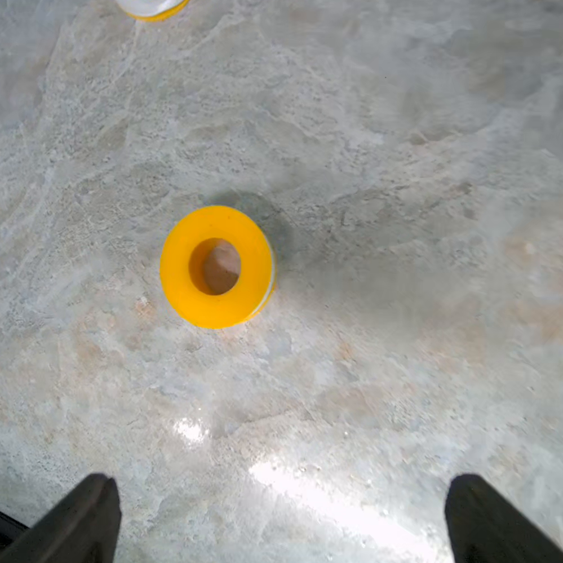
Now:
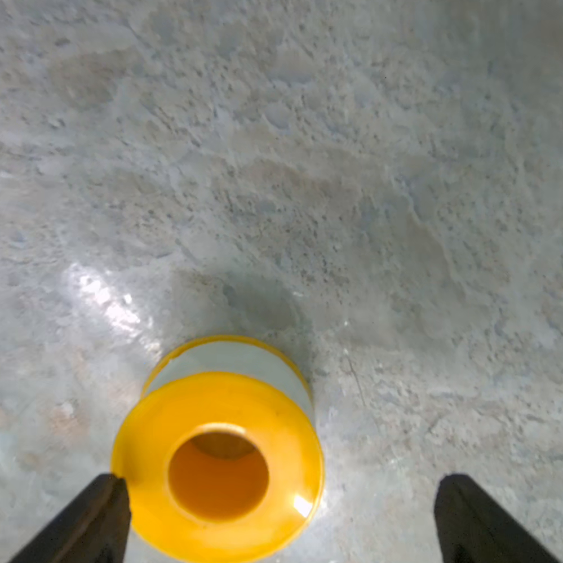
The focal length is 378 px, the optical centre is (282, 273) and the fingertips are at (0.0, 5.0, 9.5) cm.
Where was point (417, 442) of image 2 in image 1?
[339, 235]
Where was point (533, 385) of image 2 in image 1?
[387, 169]
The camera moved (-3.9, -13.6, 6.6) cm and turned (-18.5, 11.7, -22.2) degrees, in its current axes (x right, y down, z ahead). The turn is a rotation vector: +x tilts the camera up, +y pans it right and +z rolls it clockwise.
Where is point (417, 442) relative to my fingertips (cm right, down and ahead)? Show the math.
Same point in image 1: (339, 235)
Lens distortion: small
With the camera's turn undone = (339, 235) rotated by (18.5, -11.7, 22.2) degrees = (300, 119)
Shift in y = 119 - 442 = -323 px
Pixels from centre = 119 - 273 = -154 px
Depth = (focal length * move down - pixels from centre * move ahead) / shift = (378 * (-13.6) - (-154) * 6.6) / (-323) = (-5140.8 - (-1016.4)) / (-323) = -4124.4 / (-323) = 12.8 cm
Right of the camera ~ 4.6 cm
Down from the camera ~ 5.4 cm
From the fingertips = (right, down, depth) - fingertips = (4.6, 5.4, 12.8) - (0.0, 5.0, 9.5) = (4.6, 0.4, 3.3) cm
Between the fingers? no
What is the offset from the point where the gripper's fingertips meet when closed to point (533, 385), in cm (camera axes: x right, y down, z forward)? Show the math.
Same point in image 1: (387, 169)
Lens distortion: small
With the camera's turn undone = (387, 169) rotated by (18.5, -11.7, 22.2) degrees = (375, 72)
Shift in y = 72 - 385 = -313 px
Pixels from centre = 72 - 273 = -201 px
Depth = (focal length * move down - pixels from centre * move ahead) / shift = (378 * (-13.6) - (-201) * 6.6) / (-313) = (-5140.8 - (-1326.6)) / (-313) = -3814.2 / (-313) = 12.2 cm
Right of the camera ~ 8.1 cm
Down from the camera ~ 3.4 cm
From the fingertips = (right, down, depth) - fingertips = (8.1, 3.4, 12.2) - (0.0, 5.0, 9.5) = (8.1, -1.6, 2.7) cm
Between the fingers? no
